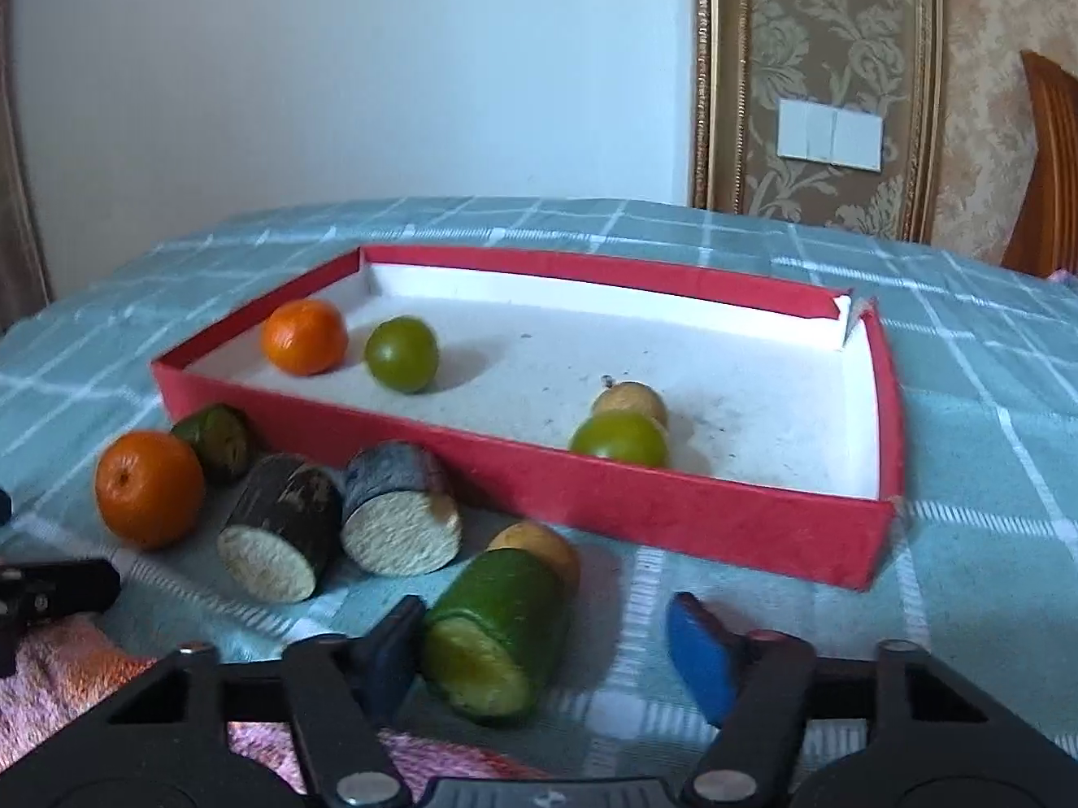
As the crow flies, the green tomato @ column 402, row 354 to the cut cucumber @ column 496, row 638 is 161 millimeters.
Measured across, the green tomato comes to 34 millimeters.
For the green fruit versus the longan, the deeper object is the green fruit.
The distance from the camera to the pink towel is 116 millimeters.
